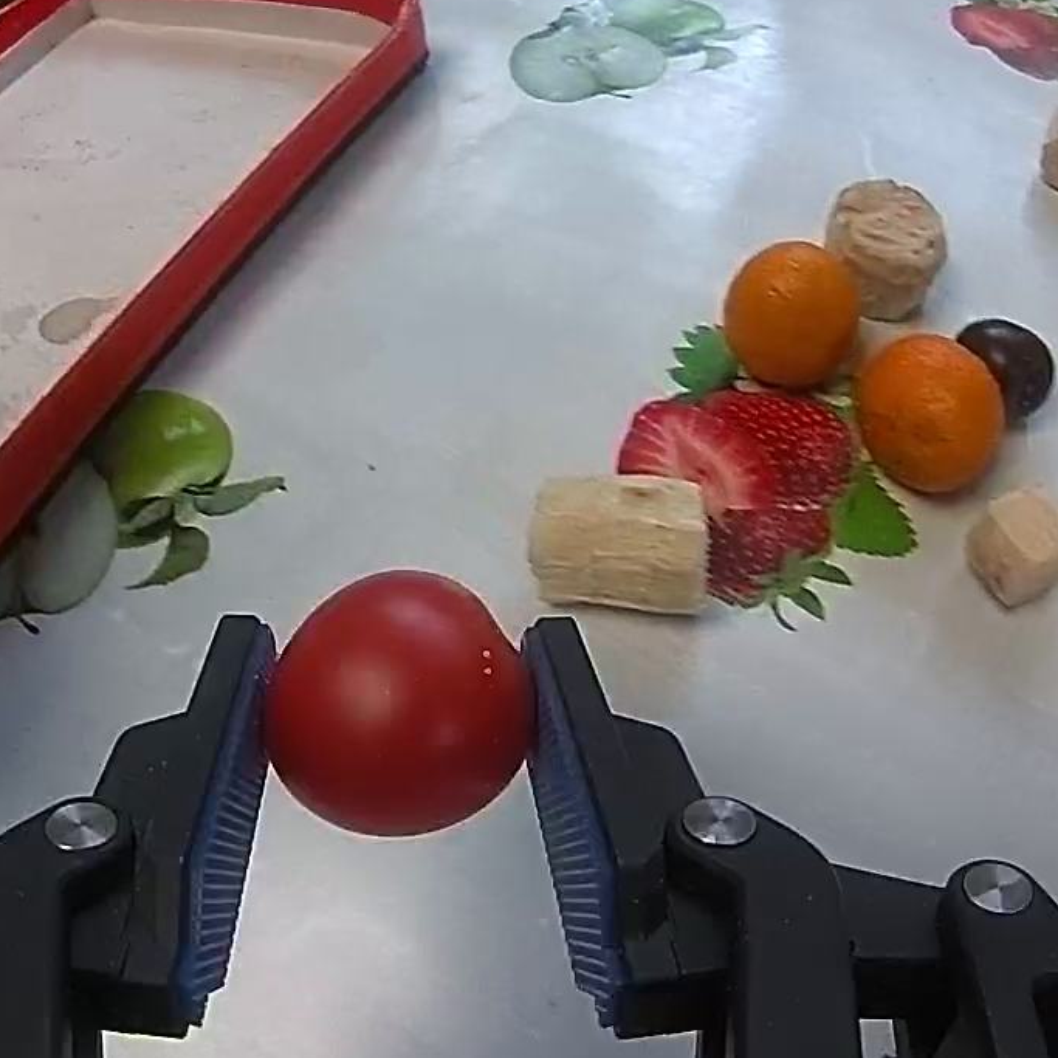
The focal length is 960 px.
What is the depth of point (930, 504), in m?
0.198
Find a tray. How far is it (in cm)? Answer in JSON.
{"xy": [129, 126], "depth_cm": 35.6}
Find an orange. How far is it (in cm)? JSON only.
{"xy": [792, 301], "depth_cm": 20.9}
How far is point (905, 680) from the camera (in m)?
0.174
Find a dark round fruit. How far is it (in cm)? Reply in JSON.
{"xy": [1015, 357], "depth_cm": 19.1}
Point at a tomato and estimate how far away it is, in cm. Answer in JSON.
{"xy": [395, 705], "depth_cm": 10.0}
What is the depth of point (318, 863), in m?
0.176
